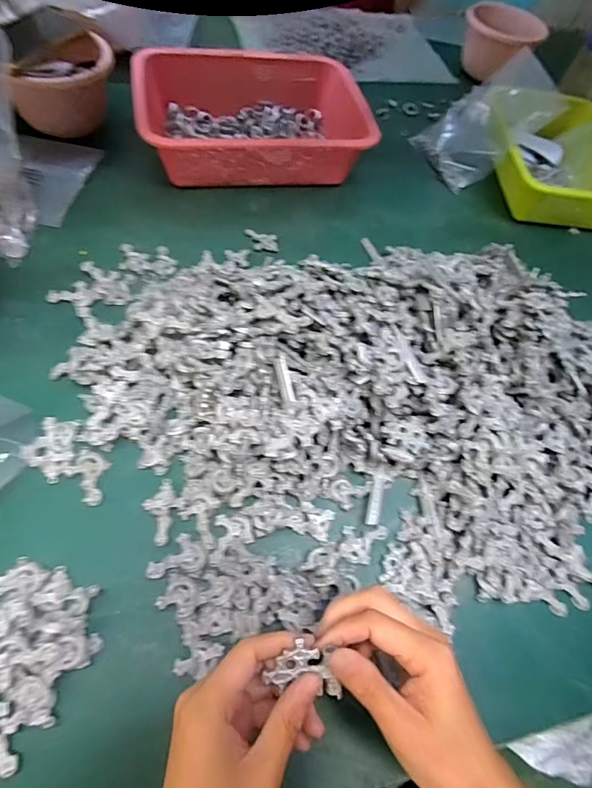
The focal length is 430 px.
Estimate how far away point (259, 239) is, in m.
0.54
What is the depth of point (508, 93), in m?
0.58
